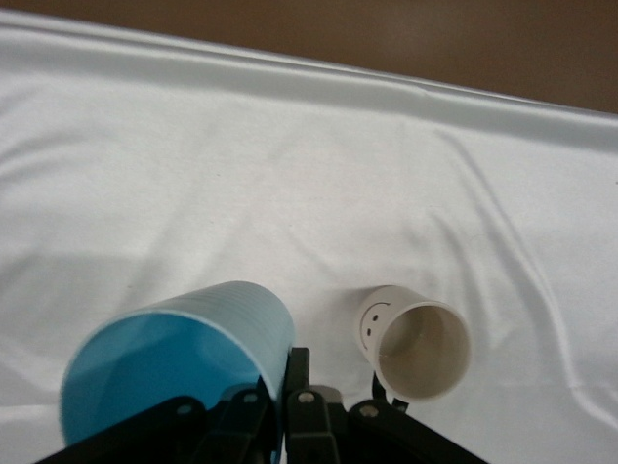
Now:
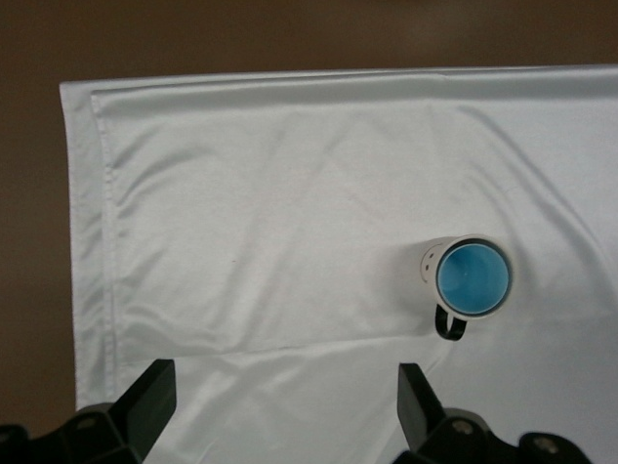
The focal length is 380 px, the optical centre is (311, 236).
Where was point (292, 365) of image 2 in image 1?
hidden
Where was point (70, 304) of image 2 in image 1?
out of view
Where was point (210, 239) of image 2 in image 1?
[99, 254]
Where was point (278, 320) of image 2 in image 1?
hidden
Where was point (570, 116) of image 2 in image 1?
[551, 163]
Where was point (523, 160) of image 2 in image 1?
[495, 205]
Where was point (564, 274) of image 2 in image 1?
[516, 337]
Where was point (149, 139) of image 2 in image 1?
[20, 103]
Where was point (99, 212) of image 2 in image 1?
out of view
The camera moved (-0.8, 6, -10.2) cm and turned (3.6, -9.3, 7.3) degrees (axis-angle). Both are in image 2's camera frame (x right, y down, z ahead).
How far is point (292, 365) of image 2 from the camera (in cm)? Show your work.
In image 1: hidden, so can't triangulate
Depth: about 49.8 cm
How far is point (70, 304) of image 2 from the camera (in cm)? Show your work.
In image 1: out of view, so can't triangulate
Depth: about 49.9 cm
